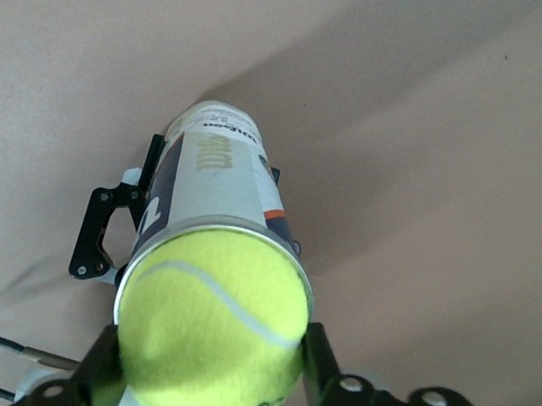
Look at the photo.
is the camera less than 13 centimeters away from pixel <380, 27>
no
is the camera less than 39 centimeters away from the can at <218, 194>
yes
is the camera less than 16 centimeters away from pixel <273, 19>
no
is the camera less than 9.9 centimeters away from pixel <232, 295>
no
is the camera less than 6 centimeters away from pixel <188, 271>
no
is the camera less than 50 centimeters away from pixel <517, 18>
yes
